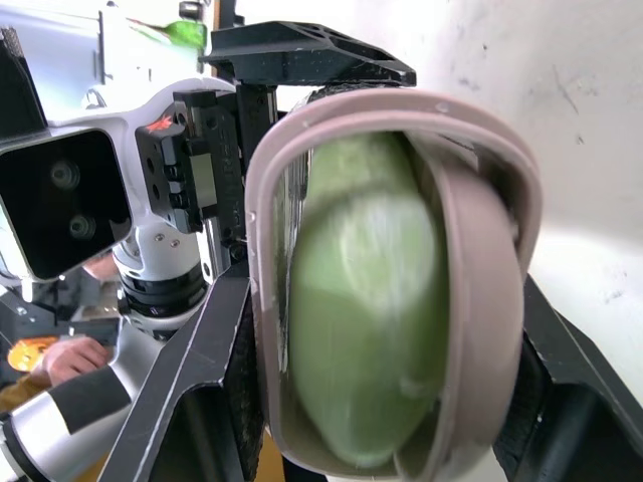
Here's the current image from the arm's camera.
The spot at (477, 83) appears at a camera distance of 16 centimeters.
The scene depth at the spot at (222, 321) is 7 centimeters.
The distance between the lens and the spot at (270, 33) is 10 centimeters.
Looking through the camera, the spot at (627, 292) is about 10 centimeters away.
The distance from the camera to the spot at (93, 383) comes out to 29 centimeters.
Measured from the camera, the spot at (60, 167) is 13 centimeters away.
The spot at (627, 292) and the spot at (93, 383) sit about 32 centimeters from each other.
